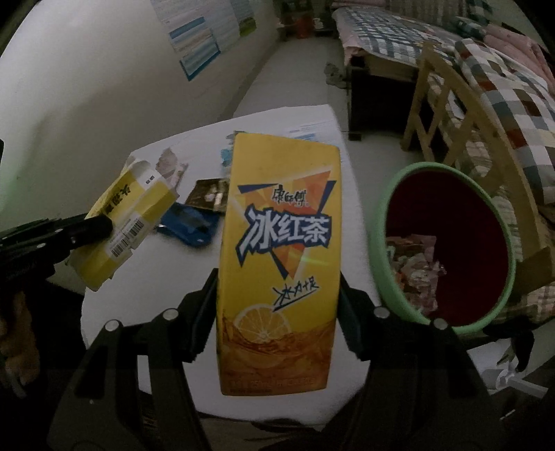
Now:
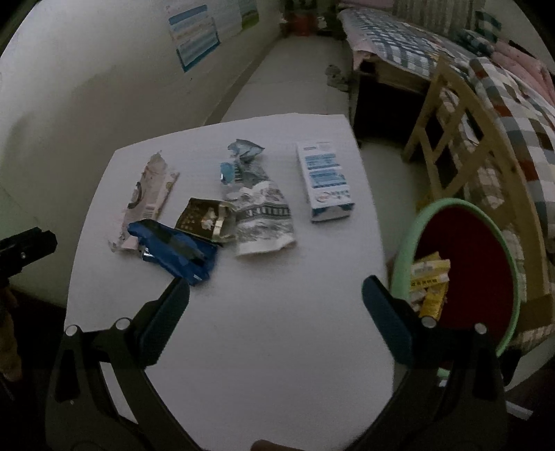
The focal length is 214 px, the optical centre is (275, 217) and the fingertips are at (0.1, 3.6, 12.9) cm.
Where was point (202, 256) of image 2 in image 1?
[206, 224]
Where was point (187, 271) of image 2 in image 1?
[193, 237]
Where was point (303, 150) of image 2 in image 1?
[288, 133]
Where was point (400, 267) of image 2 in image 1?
[375, 232]
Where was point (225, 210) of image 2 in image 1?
[224, 184]
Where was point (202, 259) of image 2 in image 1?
[206, 227]
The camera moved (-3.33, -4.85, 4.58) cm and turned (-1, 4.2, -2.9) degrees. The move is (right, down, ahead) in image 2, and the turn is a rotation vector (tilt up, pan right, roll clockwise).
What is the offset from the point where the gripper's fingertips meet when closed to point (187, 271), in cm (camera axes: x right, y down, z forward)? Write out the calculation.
Same point in image 1: (193, 237)
Lens distortion: too large to triangulate
Depth ≈ 23.3 cm
Right of the camera ≈ -10.4 cm
Down from the camera ≈ 6.4 cm
From the fingertips = (right, down, depth) - fingertips = (-10.4, 6.4, 23.3) - (0.1, 3.6, 12.9) = (-10.5, 2.8, 10.4) cm
Would closing now pinch that exact spot? no
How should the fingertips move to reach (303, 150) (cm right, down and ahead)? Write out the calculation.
Same point in image 1: (288, 133)
Lens distortion: small
Corrected for the turn = (288, 133) rotated by (1, -4.2, 2.9) degrees = (277, 129)
Disparity in x = 277 - 303 = -26 px
Pixels from centre = 277 - 275 = 2 px
Depth = (focal length × move right - pixels from centre × move ahead) / disparity = (214 × (-3.33) - 2 × 4.58) / (-26) = (-712.62 - 9.16) / (-26) = -721.78 / (-26) = 27.8 cm
Right of the camera ≈ 3.8 cm
Down from the camera ≈ -9.1 cm
From the fingertips = (right, down, depth) - fingertips = (3.8, -9.1, 27.8) - (0.1, 3.6, 12.9) = (3.7, -12.7, 14.9) cm
Would closing now pinch that exact spot? no
